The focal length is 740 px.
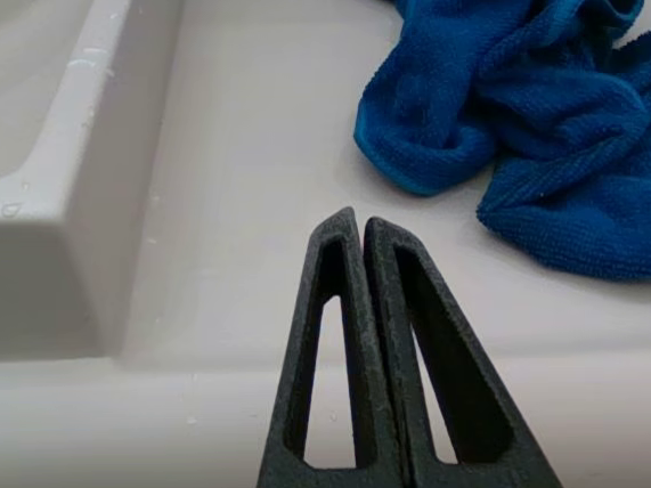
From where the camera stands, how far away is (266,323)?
234 millimetres

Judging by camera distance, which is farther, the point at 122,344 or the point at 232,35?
the point at 232,35

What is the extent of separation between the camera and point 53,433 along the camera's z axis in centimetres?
19.9

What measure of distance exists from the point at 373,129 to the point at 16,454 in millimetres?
167

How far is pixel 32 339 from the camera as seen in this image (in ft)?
0.693

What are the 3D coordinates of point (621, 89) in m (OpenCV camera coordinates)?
(0.103, -0.053, 0.257)

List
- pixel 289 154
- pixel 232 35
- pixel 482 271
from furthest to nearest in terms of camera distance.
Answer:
pixel 232 35, pixel 289 154, pixel 482 271

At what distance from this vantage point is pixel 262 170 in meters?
0.299

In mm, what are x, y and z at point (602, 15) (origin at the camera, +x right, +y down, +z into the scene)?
(109, -90, 293)

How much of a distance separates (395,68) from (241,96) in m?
0.086

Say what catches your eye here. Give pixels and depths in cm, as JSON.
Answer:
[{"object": "towel", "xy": [585, 95], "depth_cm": 26.0}]

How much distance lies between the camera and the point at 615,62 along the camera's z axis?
0.308 meters

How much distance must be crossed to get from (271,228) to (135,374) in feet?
0.264

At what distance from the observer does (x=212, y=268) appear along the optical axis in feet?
0.830

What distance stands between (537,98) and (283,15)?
189 mm

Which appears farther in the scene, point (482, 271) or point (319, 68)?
point (319, 68)

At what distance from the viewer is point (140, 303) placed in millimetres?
240

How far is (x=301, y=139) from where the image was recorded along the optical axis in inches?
12.50
